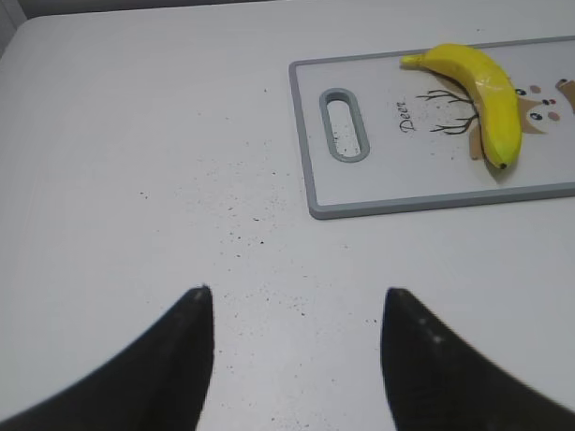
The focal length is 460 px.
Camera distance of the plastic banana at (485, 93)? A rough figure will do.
45 centimeters
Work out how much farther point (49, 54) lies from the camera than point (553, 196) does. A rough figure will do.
17 centimeters
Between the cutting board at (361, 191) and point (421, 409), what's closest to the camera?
point (421, 409)
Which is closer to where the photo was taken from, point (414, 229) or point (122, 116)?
point (414, 229)
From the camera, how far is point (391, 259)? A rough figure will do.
38 centimeters
